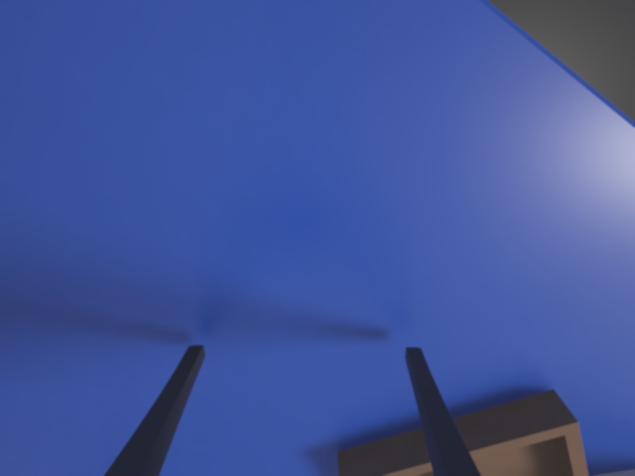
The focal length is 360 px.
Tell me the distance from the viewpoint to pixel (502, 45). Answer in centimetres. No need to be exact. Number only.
11

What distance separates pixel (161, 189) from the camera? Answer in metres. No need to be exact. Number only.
0.13

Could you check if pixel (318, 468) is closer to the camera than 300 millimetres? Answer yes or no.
Yes.

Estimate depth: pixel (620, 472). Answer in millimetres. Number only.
205

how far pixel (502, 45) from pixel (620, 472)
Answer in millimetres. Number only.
246

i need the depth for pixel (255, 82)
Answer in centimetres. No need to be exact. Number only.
12

